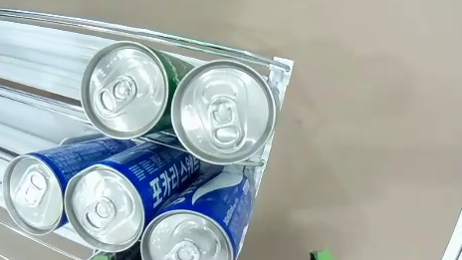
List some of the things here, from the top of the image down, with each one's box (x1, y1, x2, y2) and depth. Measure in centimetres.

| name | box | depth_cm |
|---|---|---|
| green soda can | [81, 42, 193, 138] | 18.3 |
| blue soda can | [64, 136, 200, 252] | 19.3 |
| blue soda can | [3, 137, 135, 235] | 20.5 |

